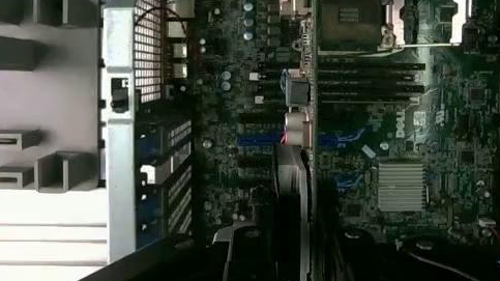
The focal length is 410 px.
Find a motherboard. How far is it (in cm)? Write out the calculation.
Position in the image: (394, 46)
Opposite edges: (187, 77), (498, 84)
Size in the image = sqrt((498 - 187)^2 + (84 - 77)^2) = 311 px
Physical size ≈ 29.1 cm
Depth = focal length * physical size / size in the image = 410 * 29.1 / 311 = 38.4 cm
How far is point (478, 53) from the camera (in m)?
0.378
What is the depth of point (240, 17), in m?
0.379
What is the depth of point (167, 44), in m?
0.357
